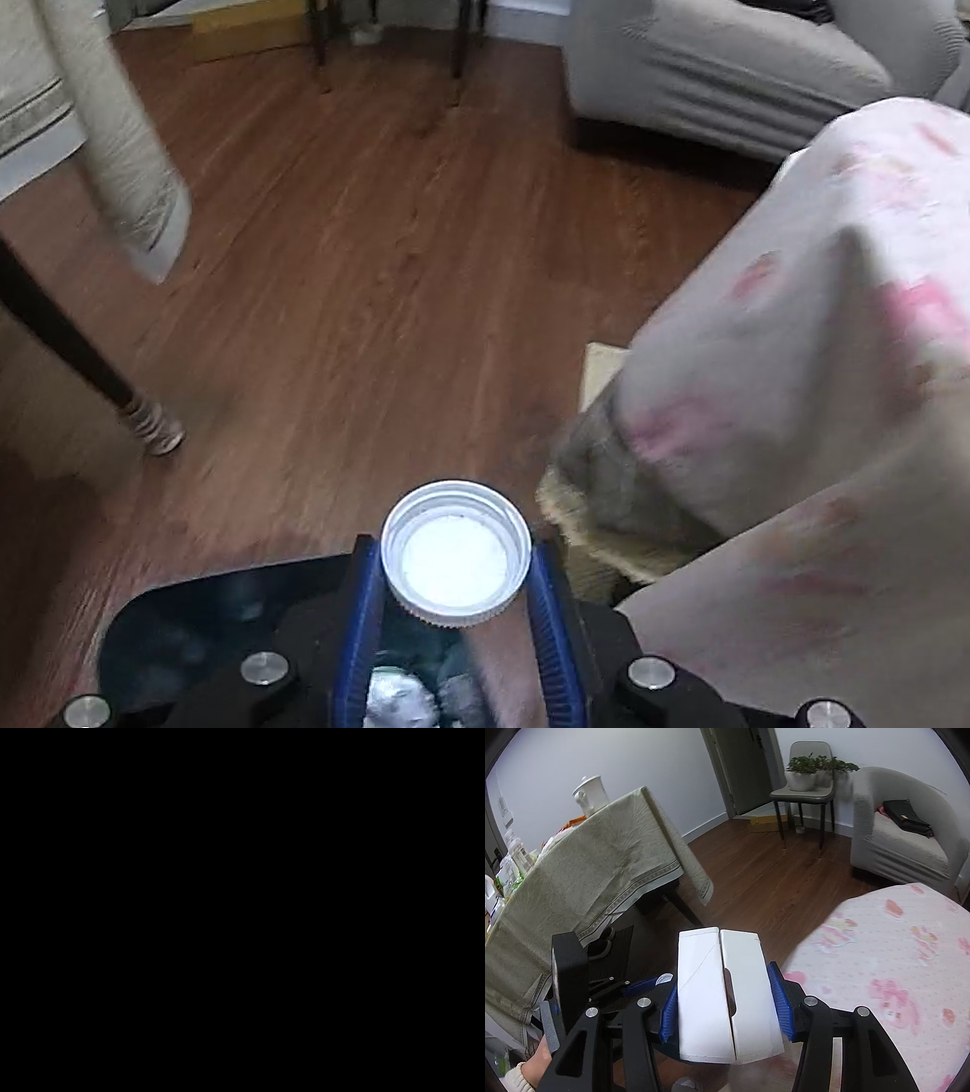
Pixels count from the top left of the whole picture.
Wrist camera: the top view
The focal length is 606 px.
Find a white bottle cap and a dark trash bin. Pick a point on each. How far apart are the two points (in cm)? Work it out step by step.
White bottle cap: pixel (457, 566), depth ≈ 12.7 cm
Dark trash bin: pixel (224, 617), depth ≈ 37.5 cm
Difference across the image ≈ 19.4 cm
Depth difference = 37.5 − 12.7 = 24.8 cm
Distance = √(difference across the image² + depth difference²) = √(19.4² + 24.8²) = 31.5 cm
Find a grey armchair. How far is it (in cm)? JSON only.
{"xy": [736, 37], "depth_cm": 78.7}
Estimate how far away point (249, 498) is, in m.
0.658
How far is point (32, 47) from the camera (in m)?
0.246
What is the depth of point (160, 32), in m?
1.528
